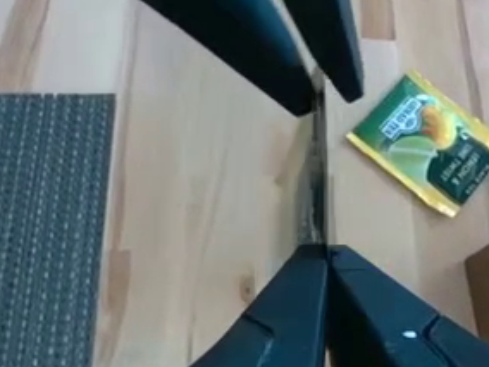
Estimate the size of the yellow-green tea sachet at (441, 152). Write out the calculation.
Physical size ≈ 7.5 cm
Edge pixels: (380, 103), (481, 184)
Size in the image = √((481 - 380)² + (184 - 103)²) = 129 px
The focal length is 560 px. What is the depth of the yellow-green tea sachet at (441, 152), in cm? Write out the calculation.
Distance = focal length × physical size / size in the image = 560 × 7.5 / 129 = 32.6 cm
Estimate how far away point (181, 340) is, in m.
0.28
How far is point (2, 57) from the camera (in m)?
0.33
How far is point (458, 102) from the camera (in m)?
0.35
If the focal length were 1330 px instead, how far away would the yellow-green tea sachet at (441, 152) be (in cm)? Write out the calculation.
Distance = focal length × physical size / size in the image = 1330 × 7.5 / 129 = 77.3 cm
